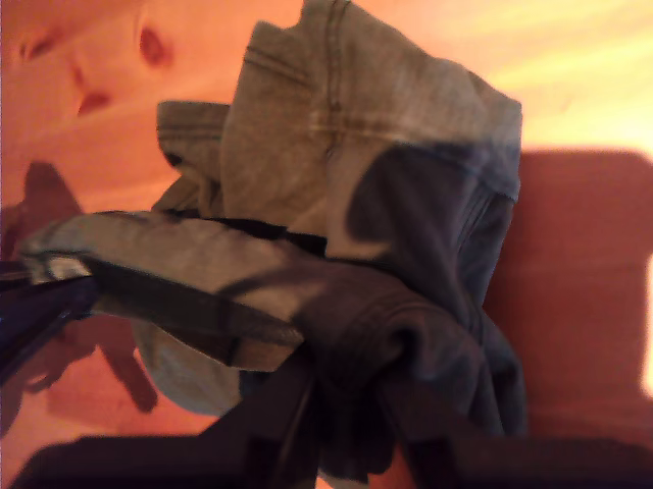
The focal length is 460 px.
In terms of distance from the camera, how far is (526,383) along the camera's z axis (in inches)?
5.98

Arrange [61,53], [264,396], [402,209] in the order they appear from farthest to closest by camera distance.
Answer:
[61,53] > [402,209] > [264,396]

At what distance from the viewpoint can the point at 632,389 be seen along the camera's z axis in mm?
137

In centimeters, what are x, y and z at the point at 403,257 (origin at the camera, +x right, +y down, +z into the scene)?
(2.0, 0.4, 13.4)

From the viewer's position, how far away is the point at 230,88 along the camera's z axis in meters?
0.212

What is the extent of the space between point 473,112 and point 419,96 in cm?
1.8

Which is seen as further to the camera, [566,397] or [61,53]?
[61,53]

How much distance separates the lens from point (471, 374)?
119 millimetres

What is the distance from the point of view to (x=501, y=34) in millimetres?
153

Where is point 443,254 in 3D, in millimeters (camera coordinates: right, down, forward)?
(33, 3, 138)

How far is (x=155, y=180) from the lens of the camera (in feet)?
0.785

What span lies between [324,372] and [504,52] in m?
0.118

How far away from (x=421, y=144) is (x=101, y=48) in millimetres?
209

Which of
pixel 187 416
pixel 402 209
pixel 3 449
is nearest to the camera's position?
pixel 402 209

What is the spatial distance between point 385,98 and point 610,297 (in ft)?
0.301

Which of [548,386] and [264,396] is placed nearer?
[264,396]

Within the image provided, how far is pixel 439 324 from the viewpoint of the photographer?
0.113 m

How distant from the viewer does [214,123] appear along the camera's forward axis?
8.32 inches

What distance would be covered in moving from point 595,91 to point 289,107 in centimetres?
10.5

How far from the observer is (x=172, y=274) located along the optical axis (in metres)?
0.149

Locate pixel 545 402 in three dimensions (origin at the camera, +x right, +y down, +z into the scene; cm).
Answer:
(6.8, 5.1, 15.0)

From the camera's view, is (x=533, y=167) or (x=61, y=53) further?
(x=61, y=53)

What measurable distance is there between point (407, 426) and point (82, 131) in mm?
264
